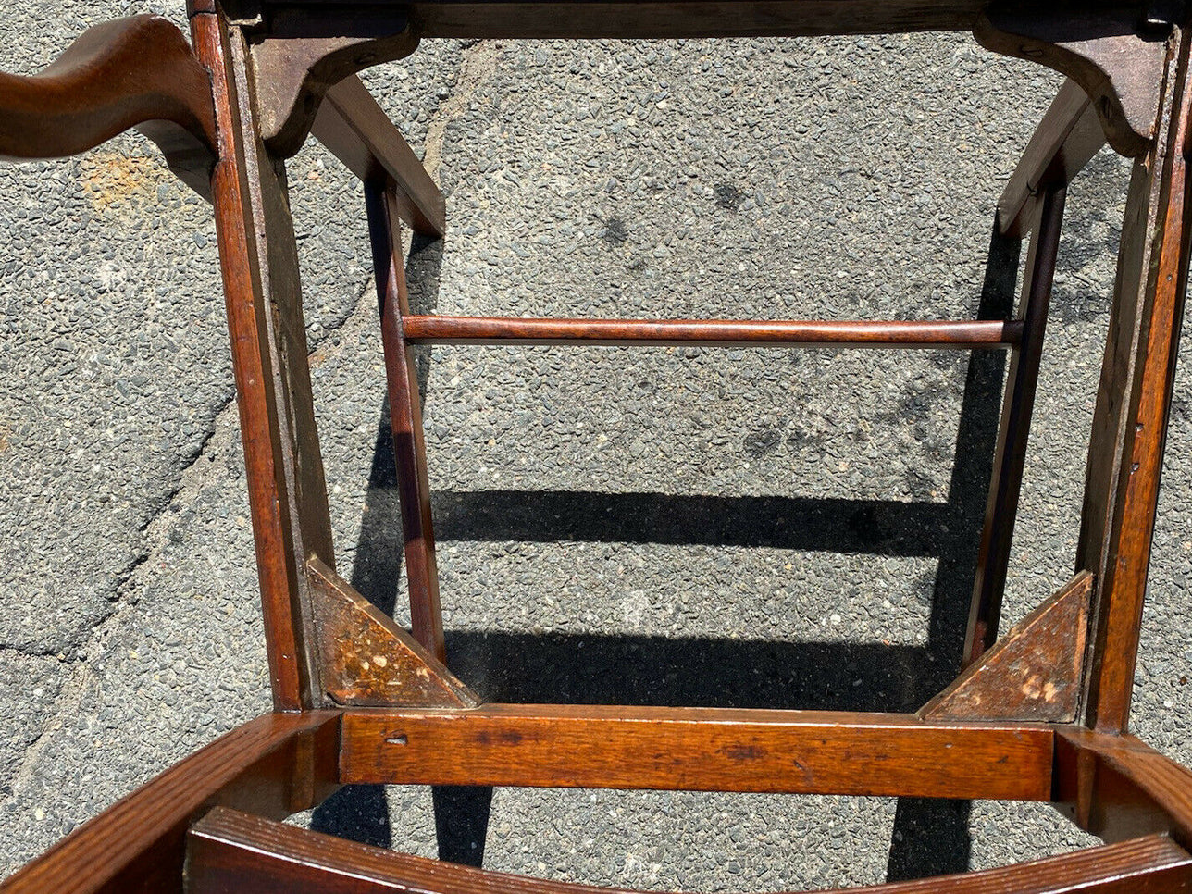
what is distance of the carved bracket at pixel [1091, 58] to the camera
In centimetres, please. 61.1 cm.
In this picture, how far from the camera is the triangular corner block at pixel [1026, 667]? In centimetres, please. Its depth is about 60.7 cm.
